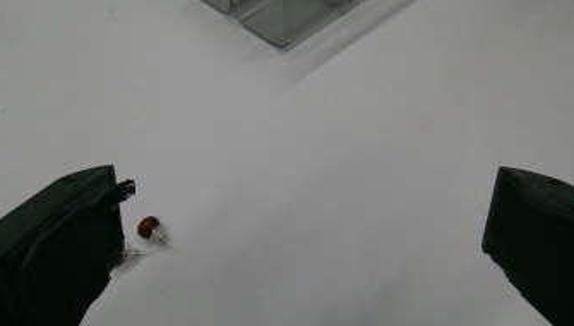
> Estimate the camera's range to the spot at (215, 191).
7.7 inches.
> From where this photo was taken, how far away is the spot at (177, 150)?
8.4 inches.
> Identify the one closer to the camera: the spot at (367, 244) or the spot at (448, 139).
The spot at (367, 244).
> The spot at (382, 91) and the spot at (245, 38): how much farther off is the second one?
1.5 inches.
> Range to the spot at (199, 266)?
6.7 inches.
